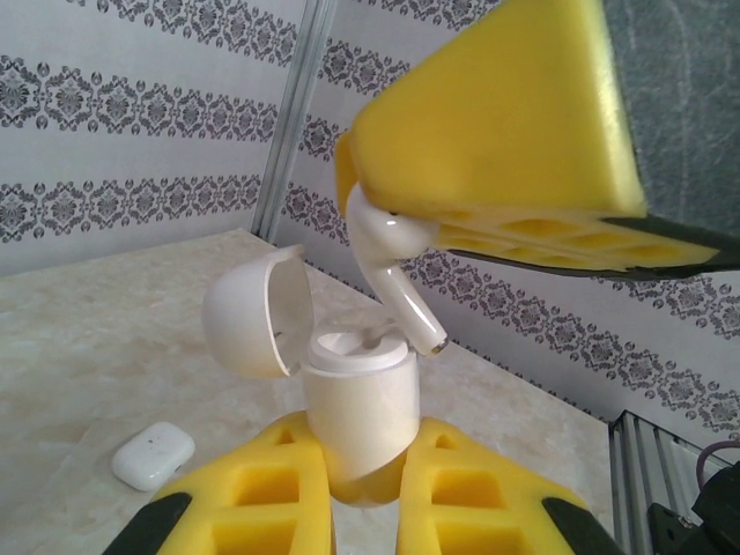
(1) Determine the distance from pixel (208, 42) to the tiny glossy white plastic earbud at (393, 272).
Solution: 69.4 centimeters
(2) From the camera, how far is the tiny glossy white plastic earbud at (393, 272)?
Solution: 7.8 centimeters
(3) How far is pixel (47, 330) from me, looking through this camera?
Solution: 46.5 centimeters
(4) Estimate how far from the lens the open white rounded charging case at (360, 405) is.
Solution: 7.4 centimeters
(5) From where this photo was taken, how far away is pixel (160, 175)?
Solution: 67.0 centimeters
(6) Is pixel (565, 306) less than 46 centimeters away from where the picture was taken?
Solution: no
